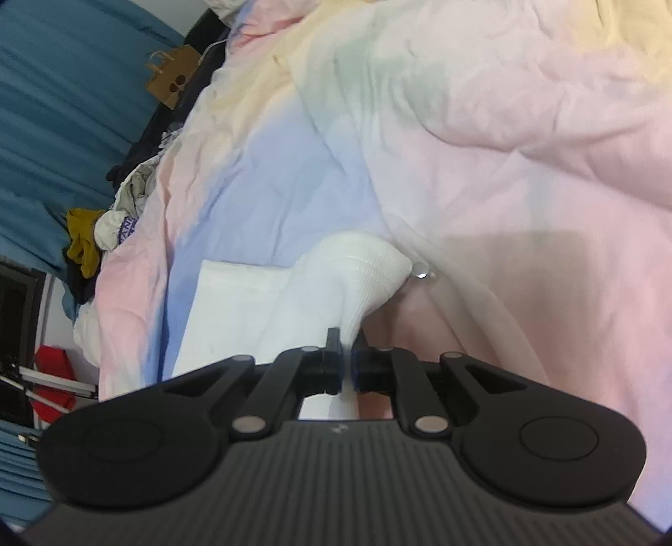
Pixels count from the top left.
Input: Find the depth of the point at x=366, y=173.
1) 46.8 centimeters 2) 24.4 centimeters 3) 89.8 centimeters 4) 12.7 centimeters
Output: 2
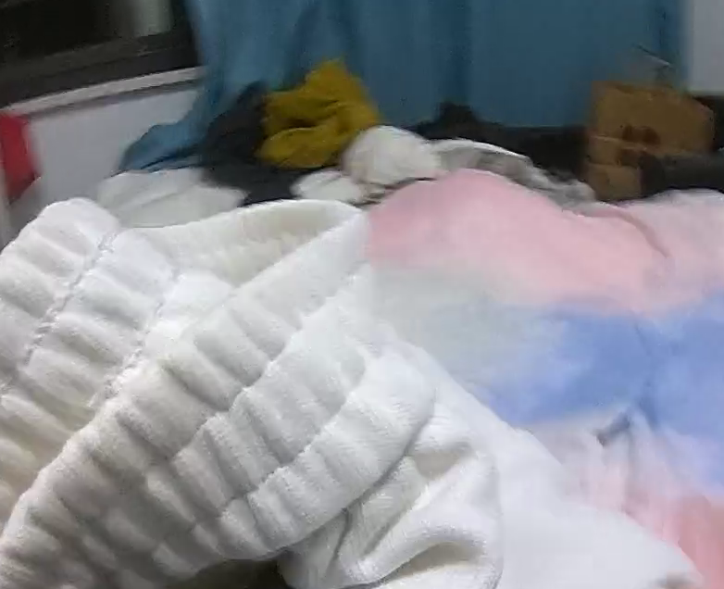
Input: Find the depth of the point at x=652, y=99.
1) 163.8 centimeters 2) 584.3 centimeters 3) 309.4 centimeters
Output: 1
